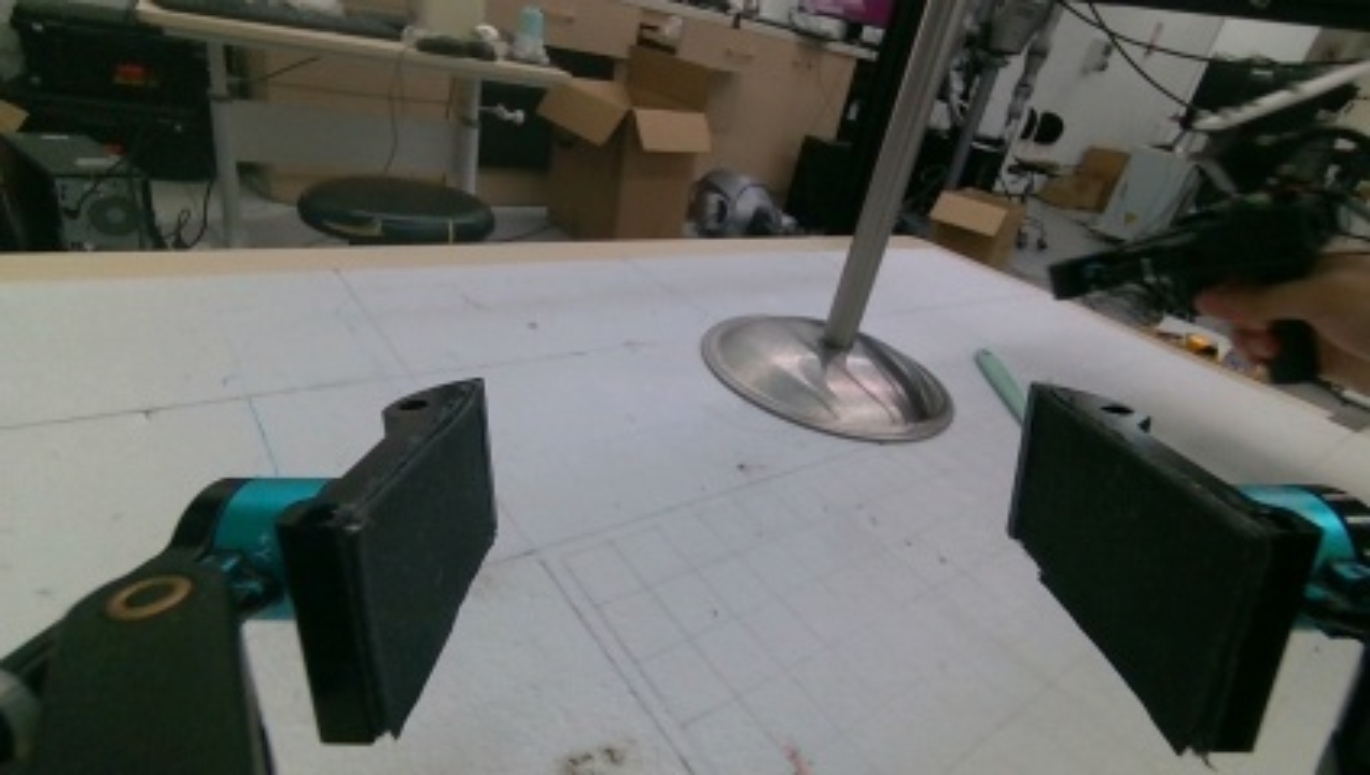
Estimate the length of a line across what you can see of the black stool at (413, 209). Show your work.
Physical size ≈ 29.8 cm
Opposite edges: (298, 209), (489, 209)
Size in pixels = 489 - 298 = 191 px
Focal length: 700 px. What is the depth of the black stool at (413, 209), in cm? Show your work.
Depth = focal length · physical size / size in pixels = 700 · 29.8 / 191 = 109.2 cm
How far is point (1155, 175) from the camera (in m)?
3.513
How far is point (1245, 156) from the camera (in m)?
0.385
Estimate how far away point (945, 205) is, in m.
2.898
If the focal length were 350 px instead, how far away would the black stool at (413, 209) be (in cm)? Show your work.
Depth = focal length · physical size / size in pixels = 350 · 29.8 / 191 = 54.6 cm
